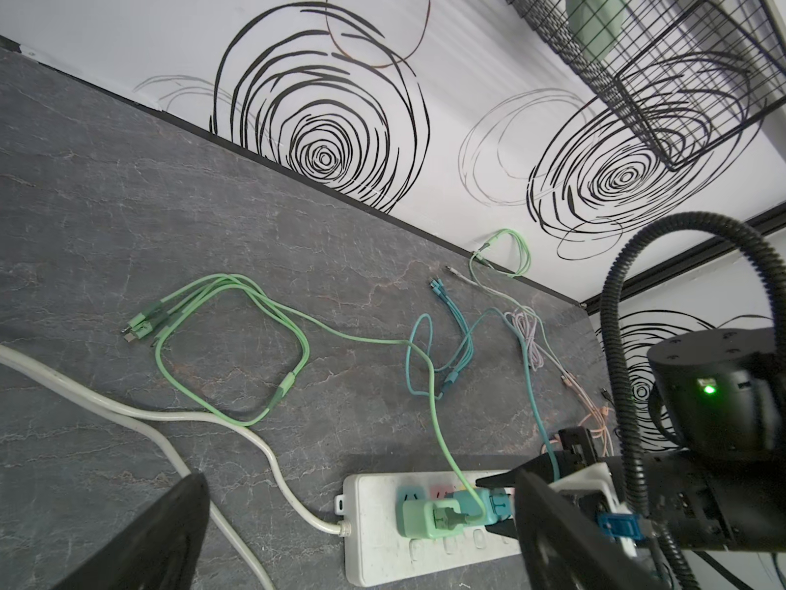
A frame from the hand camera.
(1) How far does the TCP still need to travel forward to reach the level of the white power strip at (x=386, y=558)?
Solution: Approximately 10.1 cm.
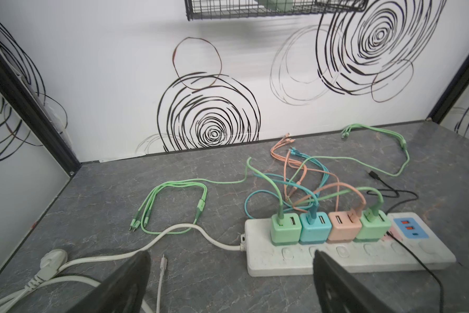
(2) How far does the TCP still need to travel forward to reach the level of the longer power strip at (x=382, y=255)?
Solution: Approximately 10.9 cm.
